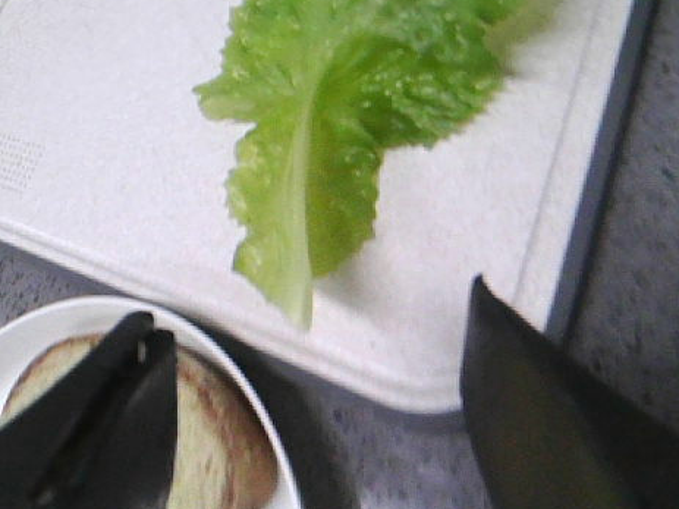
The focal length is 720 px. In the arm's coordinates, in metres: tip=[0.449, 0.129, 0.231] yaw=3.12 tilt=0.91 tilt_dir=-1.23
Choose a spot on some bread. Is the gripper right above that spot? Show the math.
Bread: at (225, 459)
Spot straight below the gripper: (475, 429)
Gap right in the picture ≈ -0.071 m
Gap up in the picture ≈ -0.006 m
Picture right, in the arm's axes = (cos(yaw), sin(yaw)) = (cos(3.12), sin(3.12)) = (-1.000, 0.022)
Picture up, in the arm's axes = (-sin(yaw), cos(yaw)) = (-0.022, -1.000)
Move = gap right × picture right + gap up × picture up = -0.071 × (-1.000, 0.022) + (-0.006) × (-0.022, -1.000) = (0.071, 0.004) m
Goal = tip + move = (0.449, 0.129) + (0.071, 0.004) = (0.520, 0.133) m
Distance to move = √(0.071² + 0.004²) = 0.071 m
Lined up (within 0.02 m)? 0.071 ≥ 0.02, so no
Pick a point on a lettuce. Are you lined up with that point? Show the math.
Lettuce: at (358, 56)
Spot straight below the gripper: (475, 429)
Gap right in the picture ≈ -0.020 m
Gap up in the picture ≈ 0.116 m
Picture right, in the arm's axes = (cos(yaw), sin(yaw)) = (cos(3.12), sin(3.12)) = (-1.000, 0.022)
Picture up, in the arm's axes = (-sin(yaw), cos(yaw)) = (-0.022, -1.000)
Move = gap right × picture right + gap up × picture up = -0.020 × (-1.000, 0.022) + 0.116 × (-0.022, -1.000) = (0.017, -0.116) m
Goal = tip + move = (0.449, 0.129) + (0.017, -0.116) = (0.466, 0.013) m
Distance to move = √(0.017² + (-0.116)²) = 0.117 m
Lined up (within 0.02 m)? 0.117 ≥ 0.02, so no
